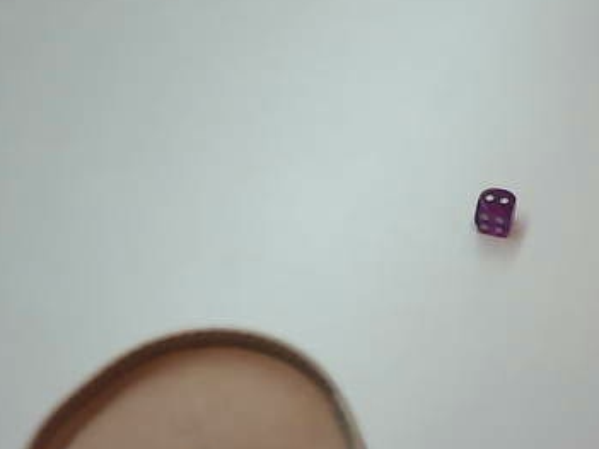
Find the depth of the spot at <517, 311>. 24.2 centimeters
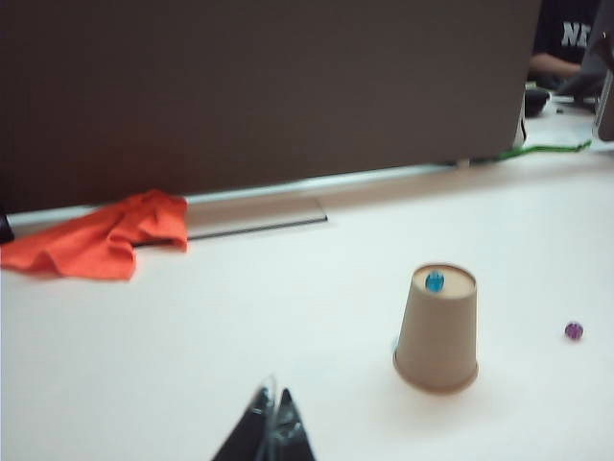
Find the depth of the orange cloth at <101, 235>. 62.2 centimeters
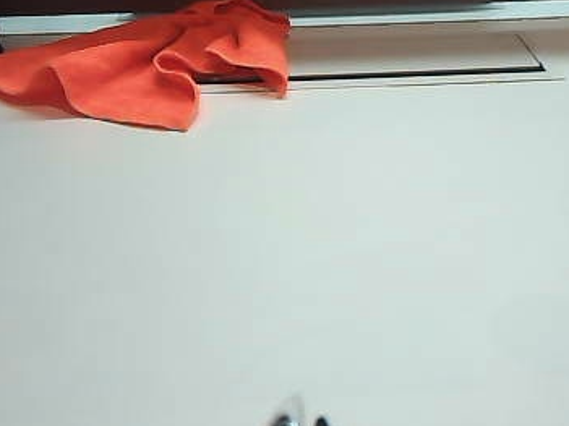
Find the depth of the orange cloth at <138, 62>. 60.3 centimeters
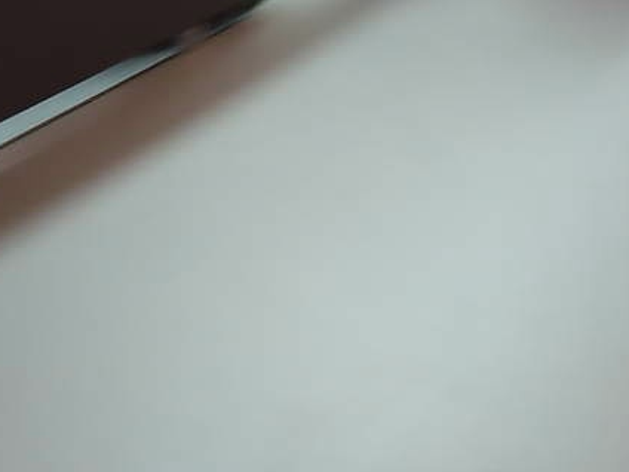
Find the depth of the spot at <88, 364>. 31.5 centimeters
